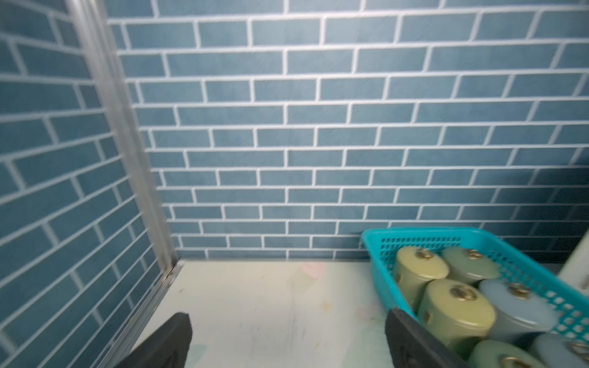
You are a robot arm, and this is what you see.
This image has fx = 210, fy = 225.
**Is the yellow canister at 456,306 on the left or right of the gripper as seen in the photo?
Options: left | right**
right

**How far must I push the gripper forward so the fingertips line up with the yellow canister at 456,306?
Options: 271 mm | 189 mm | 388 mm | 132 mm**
132 mm

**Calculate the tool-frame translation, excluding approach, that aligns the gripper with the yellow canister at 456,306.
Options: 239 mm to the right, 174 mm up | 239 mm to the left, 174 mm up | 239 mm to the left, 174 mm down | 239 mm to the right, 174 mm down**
239 mm to the right, 174 mm down

